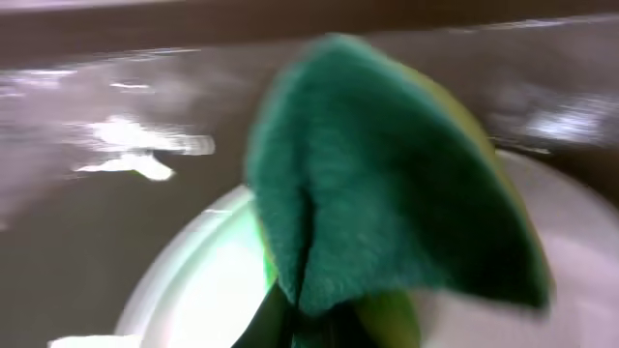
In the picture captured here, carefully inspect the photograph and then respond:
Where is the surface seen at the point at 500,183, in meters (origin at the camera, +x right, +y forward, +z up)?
(0.065, 0.107, -0.003)

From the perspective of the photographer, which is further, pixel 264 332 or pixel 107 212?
pixel 107 212

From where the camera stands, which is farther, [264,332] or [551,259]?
[551,259]

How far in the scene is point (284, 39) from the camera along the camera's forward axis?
0.335 ft

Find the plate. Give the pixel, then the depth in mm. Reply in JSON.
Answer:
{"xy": [194, 291], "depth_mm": 108}

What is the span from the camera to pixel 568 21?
0.348 feet

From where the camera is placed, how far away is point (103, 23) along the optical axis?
93 mm

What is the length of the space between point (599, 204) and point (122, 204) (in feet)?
0.561

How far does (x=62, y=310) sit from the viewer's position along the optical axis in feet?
0.365

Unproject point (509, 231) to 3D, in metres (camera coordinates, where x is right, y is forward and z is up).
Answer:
(0.070, 0.110, -0.020)

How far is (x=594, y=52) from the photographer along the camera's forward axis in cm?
10.8

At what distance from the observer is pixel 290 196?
10.0 centimetres

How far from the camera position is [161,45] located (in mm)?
100

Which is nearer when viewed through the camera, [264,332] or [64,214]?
[264,332]

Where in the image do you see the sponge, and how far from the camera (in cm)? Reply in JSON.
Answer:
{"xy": [387, 184], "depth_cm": 10.5}

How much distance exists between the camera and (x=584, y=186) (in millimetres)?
114

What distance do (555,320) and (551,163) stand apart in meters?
0.059

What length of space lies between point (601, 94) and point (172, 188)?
0.504ft
